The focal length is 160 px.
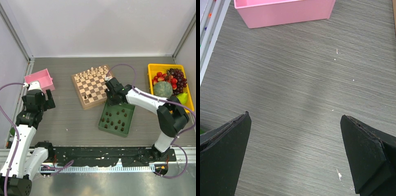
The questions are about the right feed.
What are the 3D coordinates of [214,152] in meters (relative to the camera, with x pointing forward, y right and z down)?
(0.084, -0.044, 0.029)

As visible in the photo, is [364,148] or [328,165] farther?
[328,165]

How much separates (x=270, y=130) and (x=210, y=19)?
28.2 centimetres

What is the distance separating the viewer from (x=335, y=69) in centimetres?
32.0

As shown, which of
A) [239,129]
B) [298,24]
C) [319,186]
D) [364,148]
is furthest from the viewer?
[298,24]

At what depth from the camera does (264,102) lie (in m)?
0.318

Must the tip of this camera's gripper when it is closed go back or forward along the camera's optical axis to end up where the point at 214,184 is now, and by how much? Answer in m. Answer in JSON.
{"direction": "back", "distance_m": 0.066}

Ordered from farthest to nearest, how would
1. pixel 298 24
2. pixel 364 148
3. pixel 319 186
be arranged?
pixel 298 24, pixel 319 186, pixel 364 148

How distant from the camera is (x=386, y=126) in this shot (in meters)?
0.309

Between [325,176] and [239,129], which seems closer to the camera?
[239,129]

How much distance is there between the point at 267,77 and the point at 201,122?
0.158m

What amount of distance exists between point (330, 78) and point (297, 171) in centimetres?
19.2

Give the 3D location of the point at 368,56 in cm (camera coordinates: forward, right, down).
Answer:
(32.0, 14.2, -8.3)

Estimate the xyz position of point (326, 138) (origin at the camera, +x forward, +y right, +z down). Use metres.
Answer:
(0.311, 0.055, 0.079)

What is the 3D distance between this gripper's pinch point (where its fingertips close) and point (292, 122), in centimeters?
16.8

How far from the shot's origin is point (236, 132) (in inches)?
4.52

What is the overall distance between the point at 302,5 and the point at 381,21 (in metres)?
0.173

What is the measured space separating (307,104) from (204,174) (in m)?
0.250

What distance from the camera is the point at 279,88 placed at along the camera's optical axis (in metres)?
0.320

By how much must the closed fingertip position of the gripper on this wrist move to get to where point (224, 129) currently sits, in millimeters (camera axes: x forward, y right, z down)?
(-47, -45, 1)

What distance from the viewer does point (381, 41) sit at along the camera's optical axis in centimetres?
32.2

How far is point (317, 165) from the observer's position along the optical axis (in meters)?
0.307

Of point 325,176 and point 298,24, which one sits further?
point 298,24

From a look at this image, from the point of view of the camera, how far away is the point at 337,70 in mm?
319

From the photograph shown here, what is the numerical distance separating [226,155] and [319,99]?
9.35 inches

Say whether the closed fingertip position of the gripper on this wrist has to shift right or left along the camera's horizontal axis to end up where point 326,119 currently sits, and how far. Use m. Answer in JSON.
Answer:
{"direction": "right", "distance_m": 0.057}

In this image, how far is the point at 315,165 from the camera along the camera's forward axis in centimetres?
30.7
